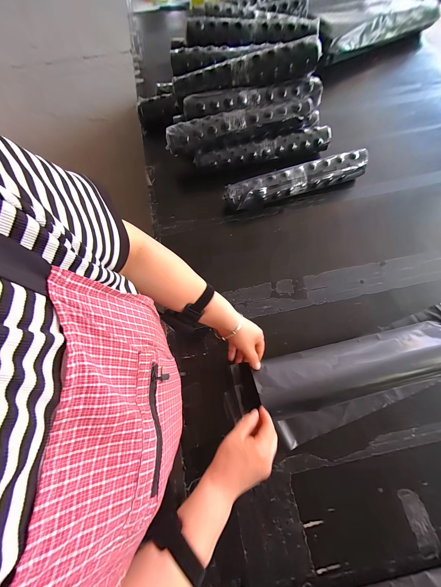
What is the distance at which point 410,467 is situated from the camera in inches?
17.59

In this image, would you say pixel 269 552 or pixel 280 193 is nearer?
pixel 269 552

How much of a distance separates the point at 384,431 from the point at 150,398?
51.7 centimetres

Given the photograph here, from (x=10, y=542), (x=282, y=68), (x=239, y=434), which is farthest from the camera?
(x=282, y=68)

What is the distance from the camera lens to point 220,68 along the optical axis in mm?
599

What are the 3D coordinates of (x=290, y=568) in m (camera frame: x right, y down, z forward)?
(0.132, 0.516, 0.406)

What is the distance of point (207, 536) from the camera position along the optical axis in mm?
279

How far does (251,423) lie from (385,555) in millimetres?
371

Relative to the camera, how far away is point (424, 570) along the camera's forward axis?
1.281 ft

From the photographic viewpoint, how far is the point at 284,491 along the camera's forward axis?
1.436 ft

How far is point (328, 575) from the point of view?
400 millimetres

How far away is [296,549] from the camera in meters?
0.414

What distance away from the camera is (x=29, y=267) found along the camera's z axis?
0.530 feet

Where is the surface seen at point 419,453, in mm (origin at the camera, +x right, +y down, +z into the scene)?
(418, 335, 453)

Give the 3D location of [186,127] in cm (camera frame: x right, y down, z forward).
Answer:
(-9.6, -47.3, 61.3)

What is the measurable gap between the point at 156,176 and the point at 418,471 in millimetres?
1138

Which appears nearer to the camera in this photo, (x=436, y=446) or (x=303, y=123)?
(x=436, y=446)

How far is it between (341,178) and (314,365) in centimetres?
52.4

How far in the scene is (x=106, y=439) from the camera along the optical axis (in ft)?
0.622

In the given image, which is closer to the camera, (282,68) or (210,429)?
(210,429)

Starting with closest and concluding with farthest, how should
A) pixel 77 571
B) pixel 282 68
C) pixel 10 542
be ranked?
1. pixel 10 542
2. pixel 77 571
3. pixel 282 68

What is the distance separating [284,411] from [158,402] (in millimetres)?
294

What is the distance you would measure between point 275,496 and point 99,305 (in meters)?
0.515
